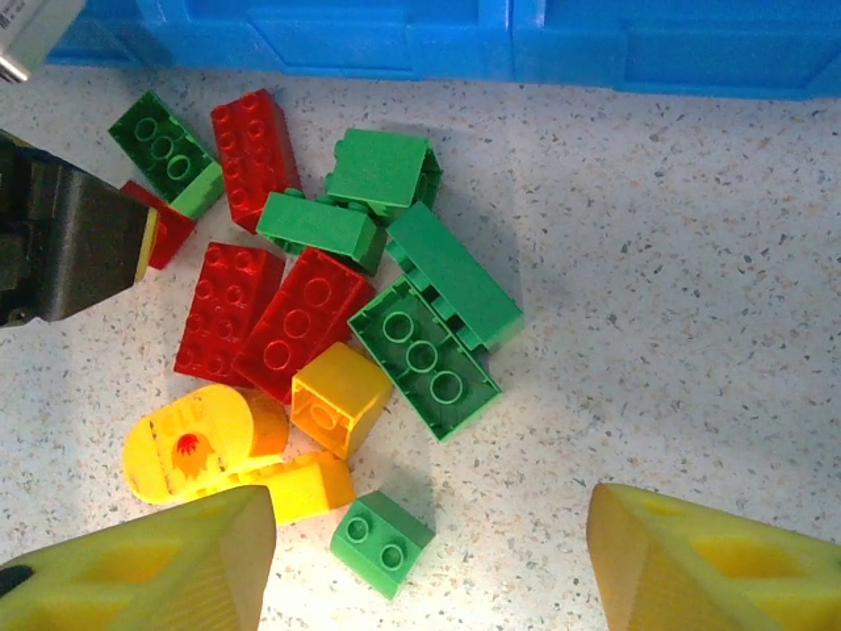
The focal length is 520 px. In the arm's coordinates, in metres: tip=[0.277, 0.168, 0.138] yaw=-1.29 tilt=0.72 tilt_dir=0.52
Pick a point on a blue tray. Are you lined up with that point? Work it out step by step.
Blue tray: at (394, 40)
Going straight down, the gripper lands at: (491, 473)
Offset right in the picture ≈ -0.028 m
Offset up in the picture ≈ 0.175 m
Picture right, in the arm's axes = (cos(yaw), sin(yaw)) = (cos(-1.29), sin(-1.29)) = (0.277, -0.961)
Picture up, in the arm's axes = (-sin(yaw), cos(yaw)) = (0.961, 0.277)
Move = offset right × picture right + offset up × picture up = -0.028 × (0.277, -0.961) + 0.175 × (0.961, 0.277) = (0.160, 0.075) m
New position = tip + move = (0.277, 0.168) + (0.160, 0.075) = (0.437, 0.243) m
Length of the move = √(0.160² + 0.075²) = 0.177 m
Lined up (within 0.02 m)? 0.177 ≥ 0.02, so no
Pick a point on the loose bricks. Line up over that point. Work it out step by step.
Loose bricks: at (330, 303)
Going straight down, the gripper lands at: (491, 473)
Offset right in the picture ≈ -0.064 m
Offset up in the picture ≈ 0.071 m
Picture right, in the arm's axes = (cos(yaw), sin(yaw)) = (cos(-1.29), sin(-1.29)) = (0.277, -0.961)
Picture up, in the arm's axes = (-sin(yaw), cos(yaw)) = (0.961, 0.277)
Move = offset right × picture right + offset up × picture up = -0.064 × (0.277, -0.961) + 0.071 × (0.961, 0.277) = (0.051, 0.081) m
New position = tip + move = (0.277, 0.168) + (0.051, 0.081) = (0.328, 0.249) m
Length of the move = √(0.051² + 0.081²) = 0.096 m
Lined up to begin with (within 0.02 m)? 0.096 ≥ 0.02, so no
